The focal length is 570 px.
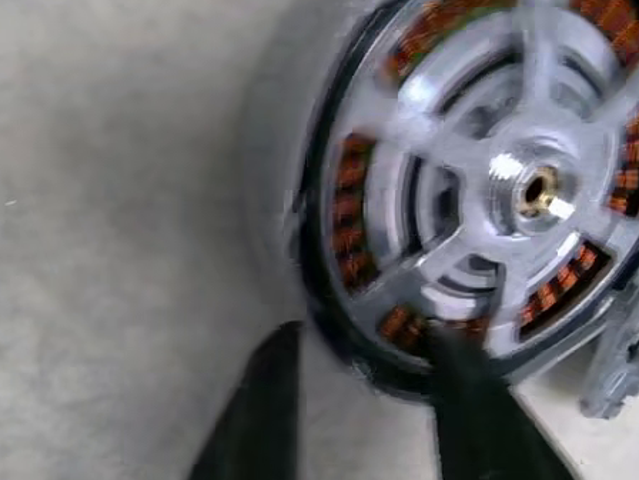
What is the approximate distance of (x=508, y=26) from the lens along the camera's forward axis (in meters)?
0.10

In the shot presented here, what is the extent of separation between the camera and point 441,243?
9.6cm

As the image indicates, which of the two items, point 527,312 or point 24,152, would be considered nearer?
point 24,152

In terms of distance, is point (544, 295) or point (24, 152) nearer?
point (24, 152)

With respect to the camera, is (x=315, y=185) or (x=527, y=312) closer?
(x=315, y=185)

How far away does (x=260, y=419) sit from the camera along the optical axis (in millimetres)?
73

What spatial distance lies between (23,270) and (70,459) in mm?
39

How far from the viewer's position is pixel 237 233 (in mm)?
106

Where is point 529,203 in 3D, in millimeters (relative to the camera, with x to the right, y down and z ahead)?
(39, -7, 107)

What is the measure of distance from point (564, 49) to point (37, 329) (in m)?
0.10

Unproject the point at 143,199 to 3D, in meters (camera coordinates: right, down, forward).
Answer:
(-0.030, -0.007, 0.095)

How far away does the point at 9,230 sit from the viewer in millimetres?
86

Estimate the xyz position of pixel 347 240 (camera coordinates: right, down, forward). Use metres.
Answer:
(0.005, 0.000, 0.093)

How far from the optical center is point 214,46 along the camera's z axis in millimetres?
93

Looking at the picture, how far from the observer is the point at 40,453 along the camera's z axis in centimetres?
9.9

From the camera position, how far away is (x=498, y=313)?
0.11 metres

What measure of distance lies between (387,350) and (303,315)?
0.055ft

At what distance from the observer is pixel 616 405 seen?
0.17 metres

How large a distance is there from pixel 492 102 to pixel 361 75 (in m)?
0.03

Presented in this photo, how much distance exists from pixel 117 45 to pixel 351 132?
38 mm

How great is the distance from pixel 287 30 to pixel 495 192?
4.6 cm
